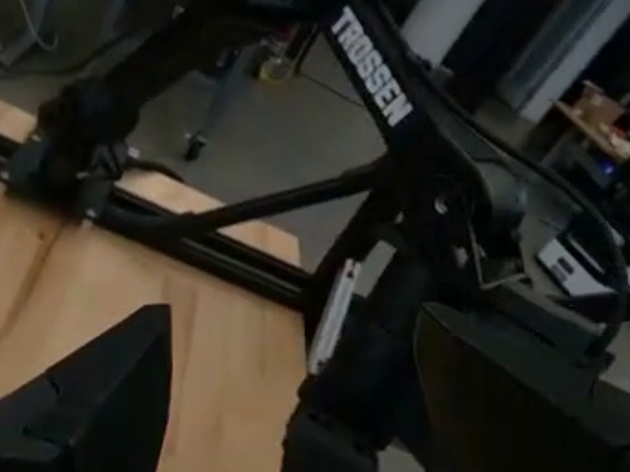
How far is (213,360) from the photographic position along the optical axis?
65.4 cm

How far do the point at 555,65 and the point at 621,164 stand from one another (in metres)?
1.78

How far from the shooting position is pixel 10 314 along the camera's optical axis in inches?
21.48

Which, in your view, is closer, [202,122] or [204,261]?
[204,261]

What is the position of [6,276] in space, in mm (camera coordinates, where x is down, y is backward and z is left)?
(42, -578, 317)

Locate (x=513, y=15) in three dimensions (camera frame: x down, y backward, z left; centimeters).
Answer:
(-22.3, -62.1, -19.8)

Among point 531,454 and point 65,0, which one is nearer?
point 531,454

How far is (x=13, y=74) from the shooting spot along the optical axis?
8.788 feet

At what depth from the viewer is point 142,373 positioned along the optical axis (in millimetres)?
81

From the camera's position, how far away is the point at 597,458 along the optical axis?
0.212ft

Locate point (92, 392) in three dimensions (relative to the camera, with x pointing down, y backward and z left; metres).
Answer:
(0.018, -0.067, 0.026)

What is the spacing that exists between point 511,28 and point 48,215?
0.56m

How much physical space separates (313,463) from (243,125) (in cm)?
320.8

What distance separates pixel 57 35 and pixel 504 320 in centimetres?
346.9

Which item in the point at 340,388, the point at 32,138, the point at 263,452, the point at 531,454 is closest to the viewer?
the point at 531,454

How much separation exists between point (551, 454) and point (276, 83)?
447.6cm

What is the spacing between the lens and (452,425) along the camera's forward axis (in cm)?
9.5

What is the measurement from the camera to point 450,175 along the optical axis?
0.37 meters

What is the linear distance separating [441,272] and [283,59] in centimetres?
447.4

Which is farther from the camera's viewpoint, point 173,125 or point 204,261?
point 173,125

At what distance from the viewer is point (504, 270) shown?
36.7 cm

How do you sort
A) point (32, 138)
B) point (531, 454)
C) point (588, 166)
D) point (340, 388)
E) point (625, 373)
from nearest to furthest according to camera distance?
1. point (531, 454)
2. point (340, 388)
3. point (32, 138)
4. point (625, 373)
5. point (588, 166)

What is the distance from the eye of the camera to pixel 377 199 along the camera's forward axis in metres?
0.74
